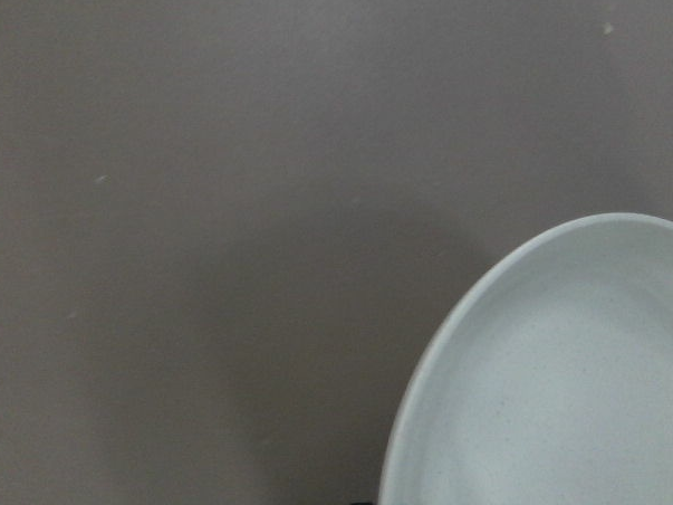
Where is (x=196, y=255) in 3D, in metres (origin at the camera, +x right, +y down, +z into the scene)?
(-0.056, 0.001, 0.208)

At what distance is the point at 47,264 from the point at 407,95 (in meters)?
0.18

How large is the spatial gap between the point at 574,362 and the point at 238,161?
16.1 cm

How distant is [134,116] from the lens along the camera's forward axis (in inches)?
8.09

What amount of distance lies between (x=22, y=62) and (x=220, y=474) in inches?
6.74

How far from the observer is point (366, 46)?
253mm

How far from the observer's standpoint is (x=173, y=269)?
0.20 m

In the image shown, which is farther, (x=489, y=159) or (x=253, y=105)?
(x=489, y=159)

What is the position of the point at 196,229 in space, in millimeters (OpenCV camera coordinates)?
(-56, -9, 209)

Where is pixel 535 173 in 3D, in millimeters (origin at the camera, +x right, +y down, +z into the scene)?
(110, -44, 286)

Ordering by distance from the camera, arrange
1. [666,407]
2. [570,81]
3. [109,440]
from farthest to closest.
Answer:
[570,81], [666,407], [109,440]

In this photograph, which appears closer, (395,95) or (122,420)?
(122,420)

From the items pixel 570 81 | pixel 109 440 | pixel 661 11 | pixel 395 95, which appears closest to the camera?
pixel 109 440

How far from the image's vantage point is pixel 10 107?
0.618 feet

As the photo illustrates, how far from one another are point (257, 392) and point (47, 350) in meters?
0.08

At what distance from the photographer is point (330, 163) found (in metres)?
0.24

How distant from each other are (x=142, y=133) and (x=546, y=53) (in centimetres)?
23.0

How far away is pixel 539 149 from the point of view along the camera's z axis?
290mm

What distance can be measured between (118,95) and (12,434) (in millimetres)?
128

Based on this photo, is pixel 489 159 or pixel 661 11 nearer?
pixel 489 159

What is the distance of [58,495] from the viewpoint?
17.9 cm

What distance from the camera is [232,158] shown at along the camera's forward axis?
0.22m

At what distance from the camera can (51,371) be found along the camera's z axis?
183 mm
